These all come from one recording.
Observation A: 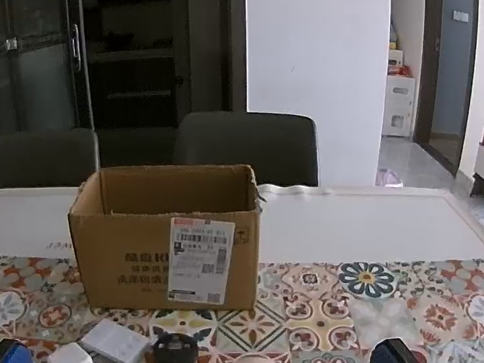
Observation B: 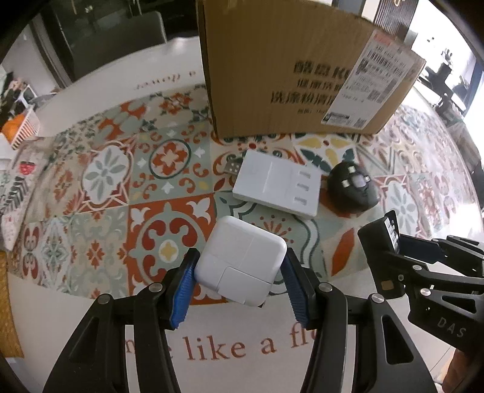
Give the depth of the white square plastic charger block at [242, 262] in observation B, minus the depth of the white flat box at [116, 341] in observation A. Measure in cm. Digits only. -38.5
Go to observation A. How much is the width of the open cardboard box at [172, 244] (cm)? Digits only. 22.9
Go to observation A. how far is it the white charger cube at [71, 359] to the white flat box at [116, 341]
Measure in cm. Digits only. 6.4
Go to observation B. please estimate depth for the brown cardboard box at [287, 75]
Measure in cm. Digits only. 12.1
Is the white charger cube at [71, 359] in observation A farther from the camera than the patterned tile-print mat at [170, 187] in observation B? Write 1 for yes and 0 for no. 1
